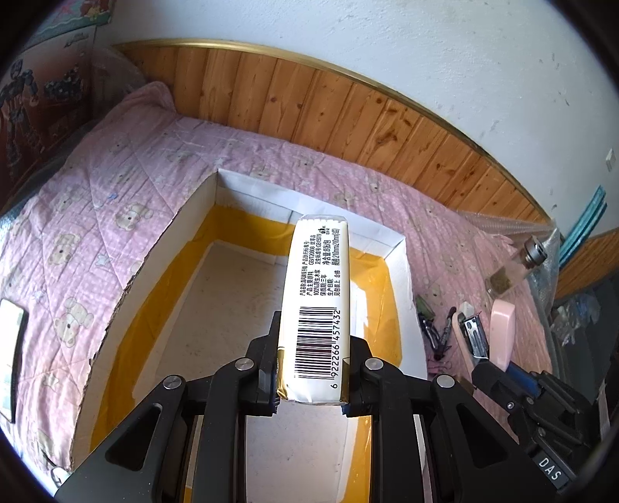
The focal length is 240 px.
Q1. depth check: the big box at (217, 310) vs the tissue pack at (317, 302), which is farther
Reply in plain English.
A1. Checking the big box at (217, 310) against the tissue pack at (317, 302), the farther from the camera turns out to be the big box.

Q2. How far from the big box at (217, 310) is the spot at (254, 267)? Reply in plain English.
A2. Between the spot at (254, 267) and the big box at (217, 310), the distance is 8cm.

Q3. Distance of the spot at (274, 261) from the lens? Reply in plain English.
A3. The spot at (274, 261) has a depth from the camera of 31cm.

Q4. Please report the distance between the lens and the spot at (254, 267). Reply in plain English.
A4. Looking through the camera, the spot at (254, 267) is about 30cm away.

Q5. Could you figure out which of the spot at (128, 319) and the spot at (482, 229) is farther away? Reply in plain English.
A5. In terms of distance to the camera, between the spot at (128, 319) and the spot at (482, 229) the larger belongs to the spot at (482, 229).

Q6. Of the spot at (464, 312) and the spot at (247, 378), which sits deeper in the scene? Reply in plain English.
A6. Between the spot at (464, 312) and the spot at (247, 378), the one lying at greater depth is the spot at (464, 312).

